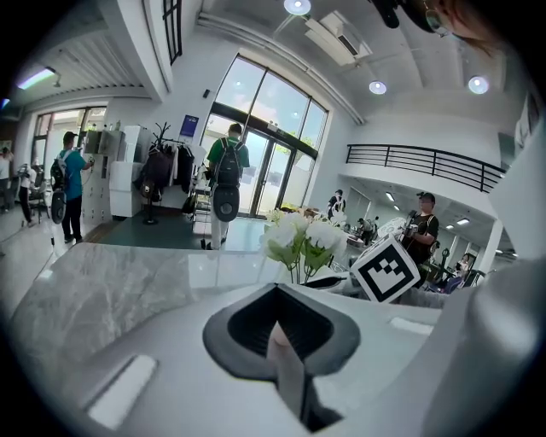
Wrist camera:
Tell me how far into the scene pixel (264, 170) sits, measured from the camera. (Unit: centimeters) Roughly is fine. 352 centimeters
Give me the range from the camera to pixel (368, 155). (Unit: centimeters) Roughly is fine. 369 centimeters
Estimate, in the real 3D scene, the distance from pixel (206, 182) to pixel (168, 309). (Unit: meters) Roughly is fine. 2.61 meters
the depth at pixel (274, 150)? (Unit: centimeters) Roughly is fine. 344 centimeters
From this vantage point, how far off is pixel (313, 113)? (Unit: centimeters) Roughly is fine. 353 centimeters
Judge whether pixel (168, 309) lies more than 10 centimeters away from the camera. Yes
